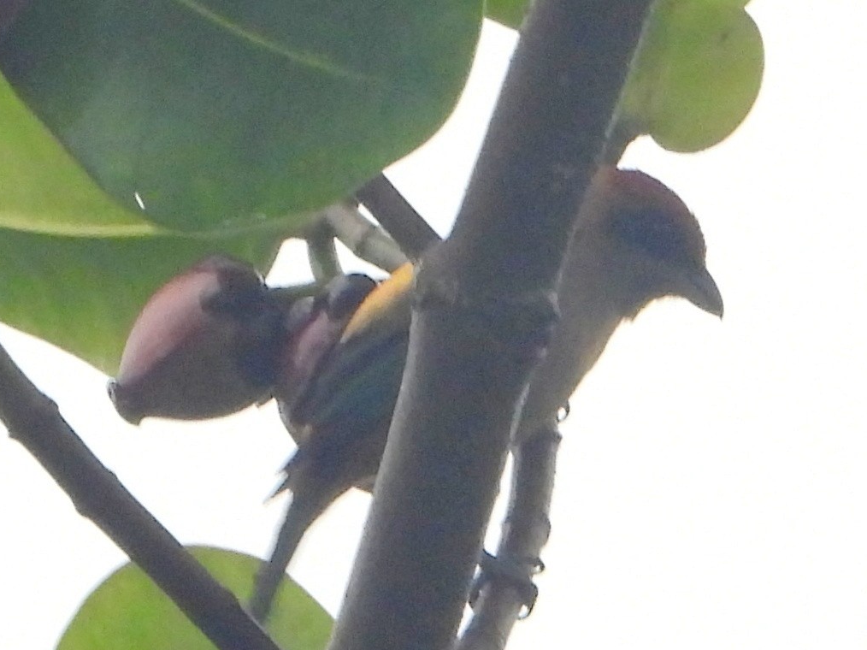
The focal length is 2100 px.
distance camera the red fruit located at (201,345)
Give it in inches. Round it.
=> 20 inches.
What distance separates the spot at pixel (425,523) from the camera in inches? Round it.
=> 15 inches.
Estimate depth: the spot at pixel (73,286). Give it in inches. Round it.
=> 22 inches.
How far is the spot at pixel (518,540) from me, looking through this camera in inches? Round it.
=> 19 inches.
